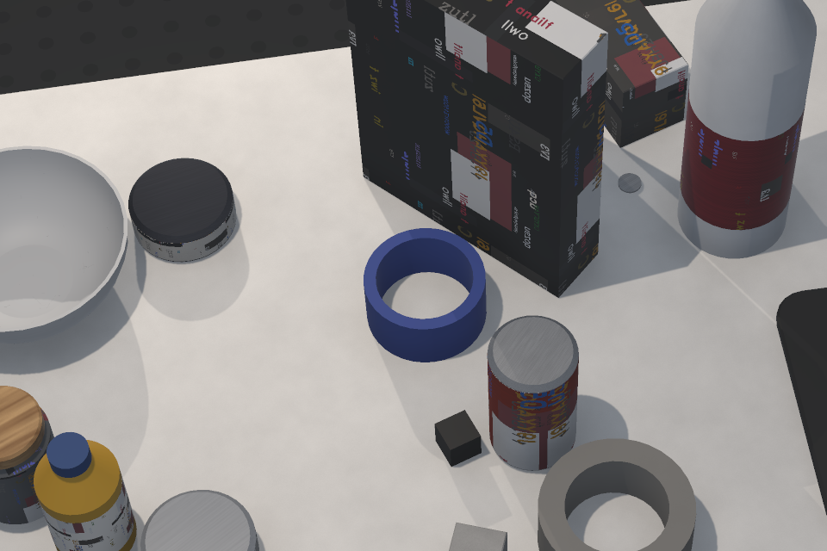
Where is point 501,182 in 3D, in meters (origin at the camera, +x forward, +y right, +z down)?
(1.738, 0.068, -0.071)

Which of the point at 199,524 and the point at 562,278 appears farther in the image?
the point at 562,278

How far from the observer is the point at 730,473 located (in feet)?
5.62

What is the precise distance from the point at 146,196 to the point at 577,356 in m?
0.41

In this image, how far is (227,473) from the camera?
1.73m

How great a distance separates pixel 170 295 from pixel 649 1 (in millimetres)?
1284

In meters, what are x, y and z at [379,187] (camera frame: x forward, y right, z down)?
(1.877, -0.028, -0.073)

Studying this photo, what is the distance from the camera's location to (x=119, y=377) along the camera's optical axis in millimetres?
1783

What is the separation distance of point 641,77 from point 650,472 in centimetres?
35.0

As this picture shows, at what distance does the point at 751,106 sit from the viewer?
1.66m

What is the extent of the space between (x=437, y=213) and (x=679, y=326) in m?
0.22

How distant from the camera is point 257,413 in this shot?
5.773 ft

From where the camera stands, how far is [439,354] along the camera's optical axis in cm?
177.2

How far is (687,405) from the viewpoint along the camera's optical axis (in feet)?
5.74

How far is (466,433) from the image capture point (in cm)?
171.2

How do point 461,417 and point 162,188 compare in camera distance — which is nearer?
point 461,417
